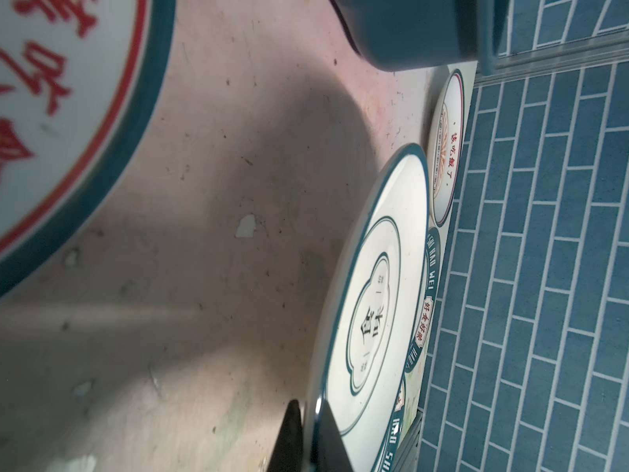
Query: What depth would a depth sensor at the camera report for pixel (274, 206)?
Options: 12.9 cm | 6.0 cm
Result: 12.9 cm
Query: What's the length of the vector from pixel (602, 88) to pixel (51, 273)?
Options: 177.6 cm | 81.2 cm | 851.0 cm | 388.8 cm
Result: 81.2 cm
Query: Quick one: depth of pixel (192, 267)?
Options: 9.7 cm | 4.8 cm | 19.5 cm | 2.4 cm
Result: 9.7 cm
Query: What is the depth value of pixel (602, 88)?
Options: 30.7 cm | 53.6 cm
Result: 53.6 cm
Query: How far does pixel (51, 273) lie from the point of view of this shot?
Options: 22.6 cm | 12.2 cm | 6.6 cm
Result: 6.6 cm
